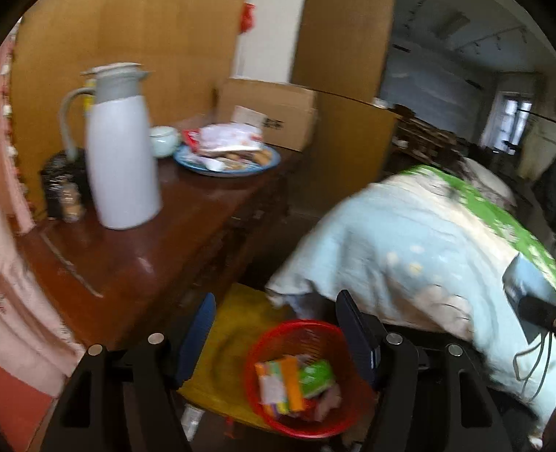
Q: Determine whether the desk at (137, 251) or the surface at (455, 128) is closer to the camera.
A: The desk at (137, 251)
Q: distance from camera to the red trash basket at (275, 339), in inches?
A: About 14.0 inches
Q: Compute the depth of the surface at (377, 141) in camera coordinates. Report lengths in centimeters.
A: About 95.6 centimeters
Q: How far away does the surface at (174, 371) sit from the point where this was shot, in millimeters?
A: About 59 millimeters
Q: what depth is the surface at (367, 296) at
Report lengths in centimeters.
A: About 31.1 centimeters
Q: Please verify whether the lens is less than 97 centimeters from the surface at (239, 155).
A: Yep
